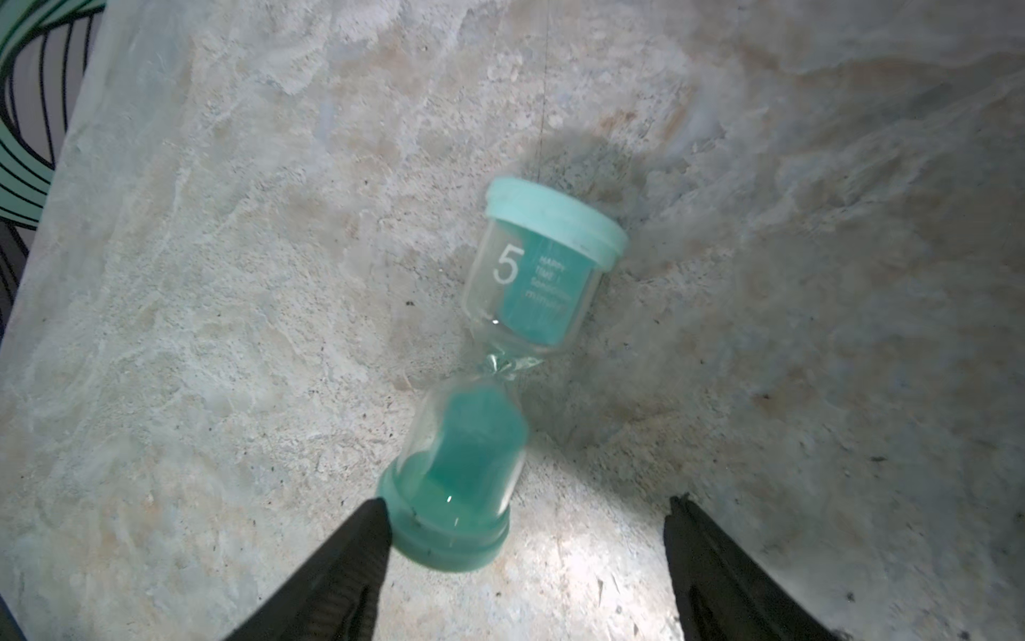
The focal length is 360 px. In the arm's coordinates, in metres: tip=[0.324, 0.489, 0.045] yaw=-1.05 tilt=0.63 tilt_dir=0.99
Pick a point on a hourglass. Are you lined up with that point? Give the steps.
Hourglass: at (501, 367)
Going straight down, the gripper lands at: (550, 480)
Gap right in the picture ≈ -0.018 m
Gap up in the picture ≈ 0.037 m
Picture right, in the arm's axes = (cos(yaw), sin(yaw)) = (cos(-1.05), sin(-1.05)) = (0.498, -0.867)
Picture up, in the arm's axes = (-sin(yaw), cos(yaw)) = (0.867, 0.498)
Move = gap right * picture right + gap up * picture up = -0.018 * (0.498, -0.867) + 0.037 * (0.867, 0.498) = (0.023, 0.034) m
New position = tip + move = (0.324, 0.489) + (0.023, 0.034) = (0.347, 0.523) m
Length of the move = sqrt(0.023^2 + 0.034^2) = 0.041 m
Lined up (within 0.02 m)? 0.041 >= 0.02, so no
